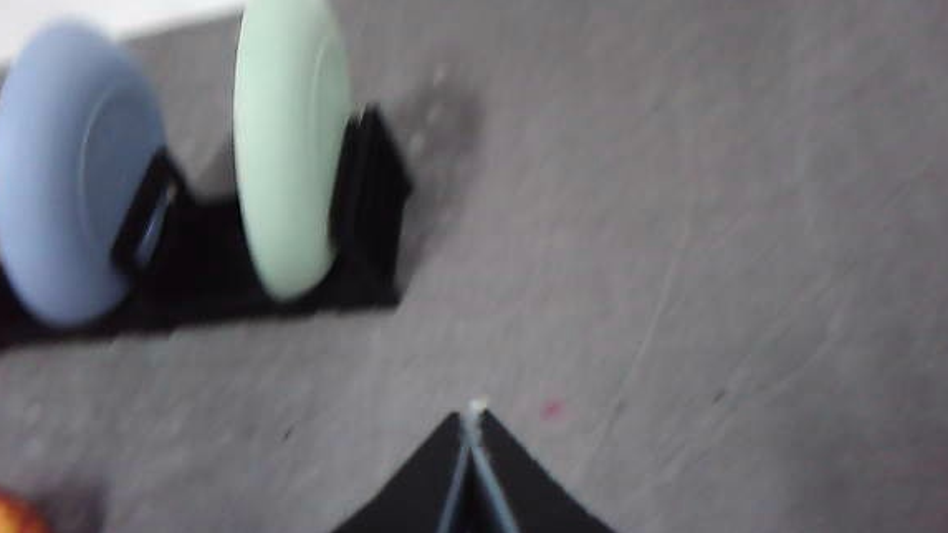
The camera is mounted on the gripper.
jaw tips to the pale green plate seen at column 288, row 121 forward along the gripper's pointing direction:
25.5 cm
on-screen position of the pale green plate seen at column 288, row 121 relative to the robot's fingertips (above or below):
above
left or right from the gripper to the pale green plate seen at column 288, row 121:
left
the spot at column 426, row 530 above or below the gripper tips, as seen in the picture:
below
